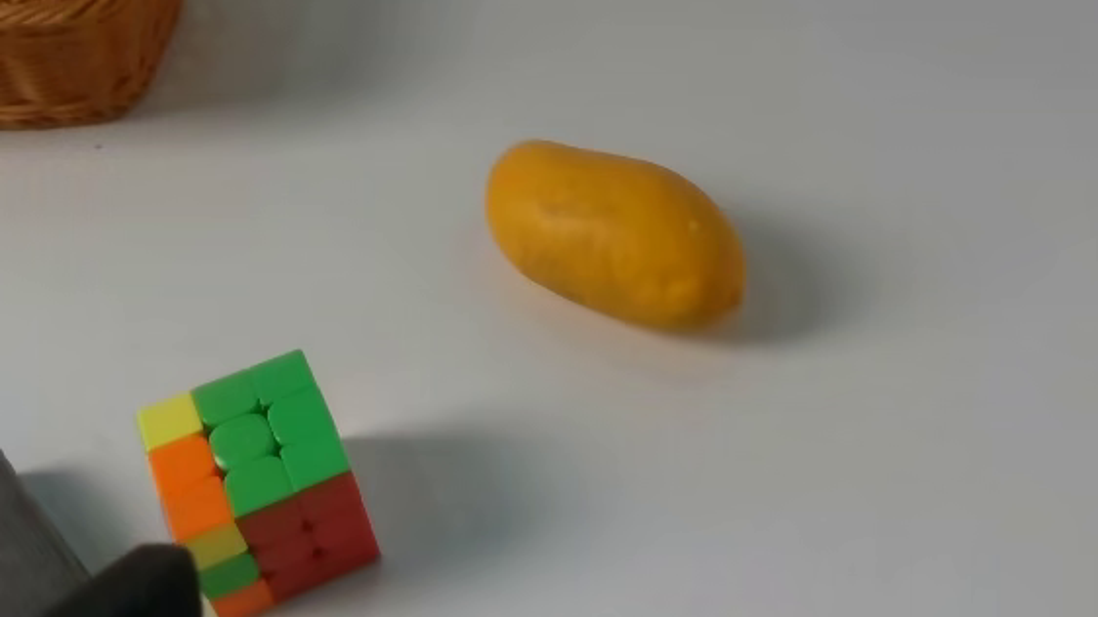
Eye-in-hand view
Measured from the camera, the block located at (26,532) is 38.3 cm away.
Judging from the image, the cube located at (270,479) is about 7.4 cm long.
